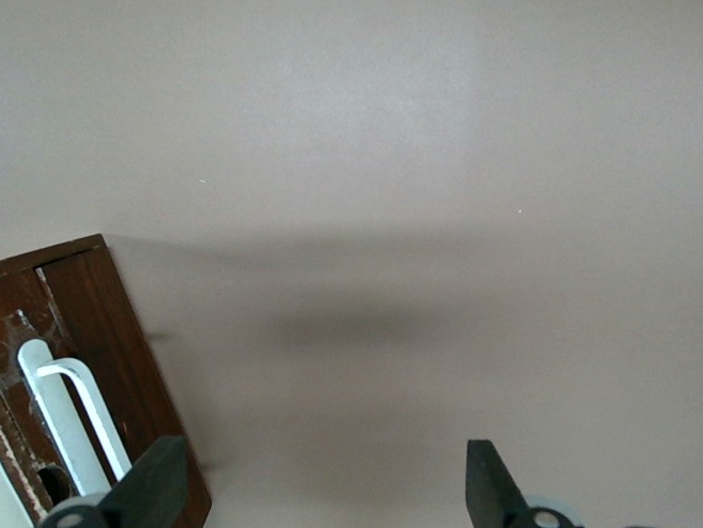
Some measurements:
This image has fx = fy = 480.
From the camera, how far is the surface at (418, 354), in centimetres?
53.7
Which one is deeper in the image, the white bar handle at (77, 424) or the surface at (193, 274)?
surface at (193, 274)
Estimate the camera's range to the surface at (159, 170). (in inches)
19.5
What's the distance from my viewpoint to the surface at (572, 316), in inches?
20.5
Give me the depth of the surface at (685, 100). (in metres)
0.465
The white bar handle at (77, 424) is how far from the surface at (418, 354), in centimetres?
33.5
